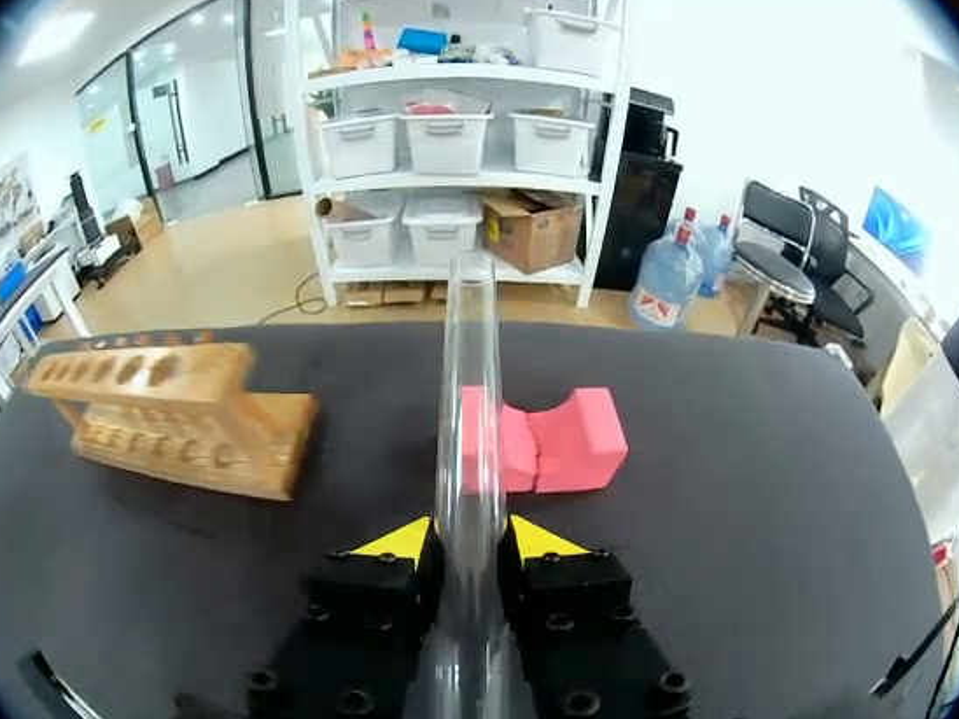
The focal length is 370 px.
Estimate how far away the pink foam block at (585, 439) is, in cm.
18.9
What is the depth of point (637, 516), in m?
0.183
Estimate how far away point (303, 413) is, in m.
0.203
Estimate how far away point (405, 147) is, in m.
1.174
